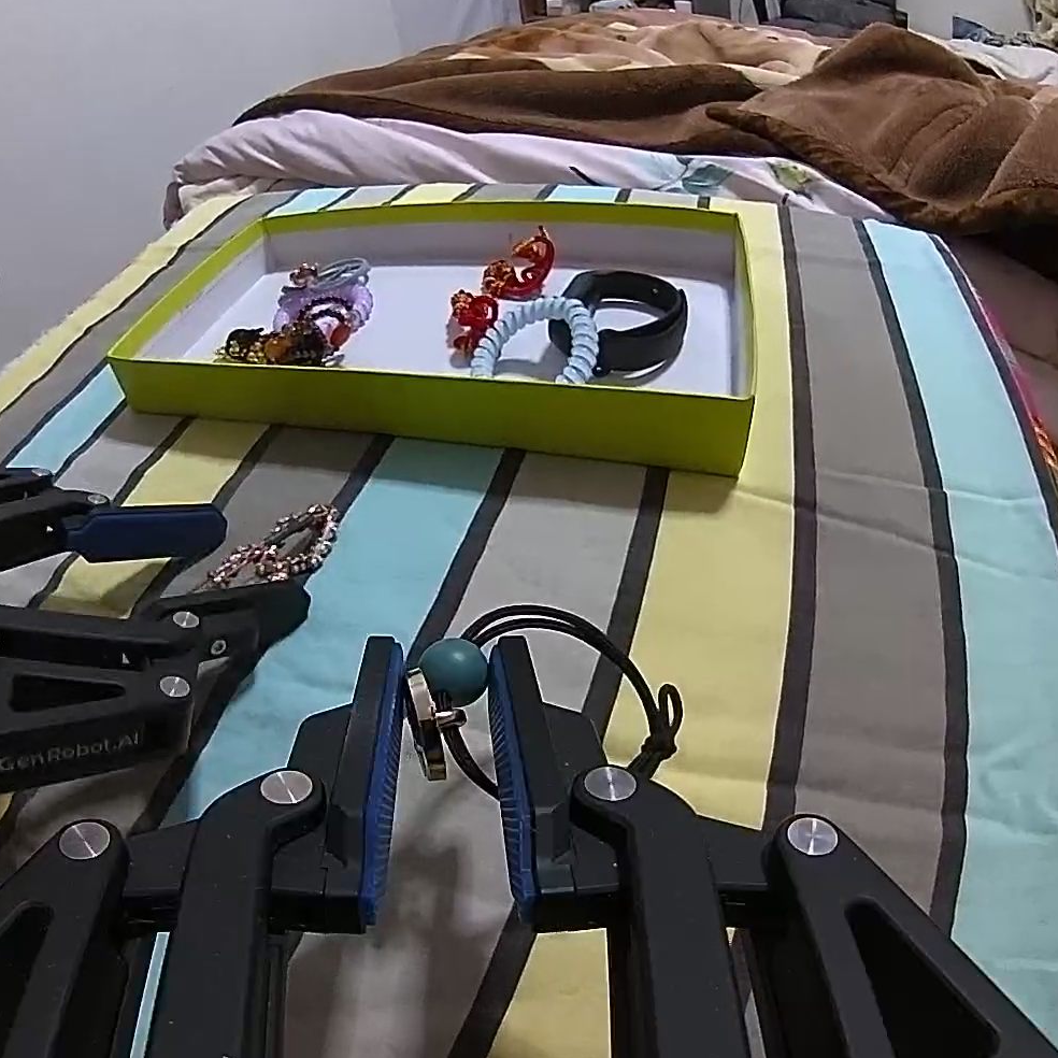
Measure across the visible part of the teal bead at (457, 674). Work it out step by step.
True size ≈ 1.3 cm
Endpoints: (440, 640), (471, 702)
Size in pixels = √((471 - 440)² + (702 - 640)²) = 69 px
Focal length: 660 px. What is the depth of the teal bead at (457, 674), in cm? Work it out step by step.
Depth = focal length · true size / size in pixels = 660 · 1.3 / 69 = 12.4 cm
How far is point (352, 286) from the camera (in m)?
0.325
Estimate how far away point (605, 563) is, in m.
0.196
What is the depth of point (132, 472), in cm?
27.0
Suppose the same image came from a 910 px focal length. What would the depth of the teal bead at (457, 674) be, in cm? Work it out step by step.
Depth = focal length · true size / size in pixels = 910 · 1.3 / 69 = 17.1 cm
